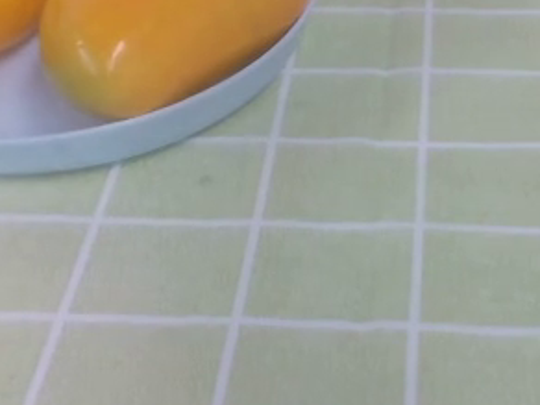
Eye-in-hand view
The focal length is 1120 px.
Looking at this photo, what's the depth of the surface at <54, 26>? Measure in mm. 364 mm
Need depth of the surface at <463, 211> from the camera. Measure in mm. 344 mm
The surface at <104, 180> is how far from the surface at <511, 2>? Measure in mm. 175 mm
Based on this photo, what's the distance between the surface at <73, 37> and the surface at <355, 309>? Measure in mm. 124 mm
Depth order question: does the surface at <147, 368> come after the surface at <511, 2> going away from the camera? Nope
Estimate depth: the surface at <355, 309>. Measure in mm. 316 mm
